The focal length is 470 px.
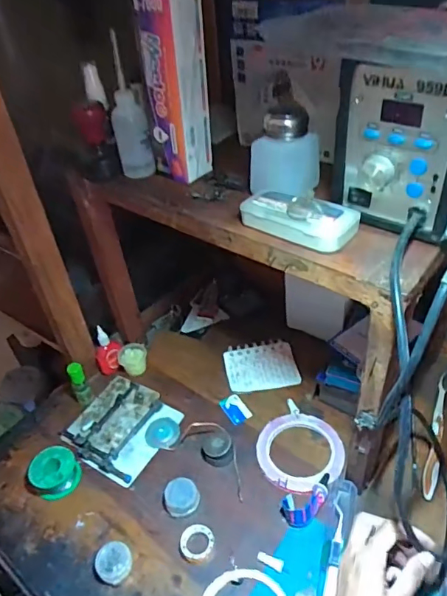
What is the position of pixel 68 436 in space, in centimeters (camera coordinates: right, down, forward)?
(-20.2, 18.1, 61.5)

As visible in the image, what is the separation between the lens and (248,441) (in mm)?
590

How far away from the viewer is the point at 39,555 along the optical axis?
50.7 cm

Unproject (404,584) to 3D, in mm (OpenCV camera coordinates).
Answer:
(145, 229, 376)

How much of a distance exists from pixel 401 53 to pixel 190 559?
490 millimetres

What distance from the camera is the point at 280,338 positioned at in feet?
2.377

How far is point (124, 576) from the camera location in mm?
480

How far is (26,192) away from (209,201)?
0.212 metres

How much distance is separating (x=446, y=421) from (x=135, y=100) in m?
0.526

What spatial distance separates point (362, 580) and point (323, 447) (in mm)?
210

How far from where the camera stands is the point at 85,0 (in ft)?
2.422

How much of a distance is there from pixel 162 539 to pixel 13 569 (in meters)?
0.157

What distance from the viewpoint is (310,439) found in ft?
1.938

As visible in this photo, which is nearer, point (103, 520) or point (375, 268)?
point (375, 268)

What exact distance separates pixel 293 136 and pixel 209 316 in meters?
0.398

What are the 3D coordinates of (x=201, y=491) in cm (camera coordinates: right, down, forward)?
(-2.5, 22.5, 54.7)

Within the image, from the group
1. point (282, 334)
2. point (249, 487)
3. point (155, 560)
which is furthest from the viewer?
point (282, 334)

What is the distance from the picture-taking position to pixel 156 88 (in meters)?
0.453

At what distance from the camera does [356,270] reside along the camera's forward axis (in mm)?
364

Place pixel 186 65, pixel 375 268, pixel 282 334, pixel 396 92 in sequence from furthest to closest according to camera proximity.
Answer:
pixel 282 334 → pixel 186 65 → pixel 375 268 → pixel 396 92

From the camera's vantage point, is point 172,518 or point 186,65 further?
point 172,518

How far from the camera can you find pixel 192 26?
424 millimetres

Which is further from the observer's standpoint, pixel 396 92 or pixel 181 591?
pixel 181 591
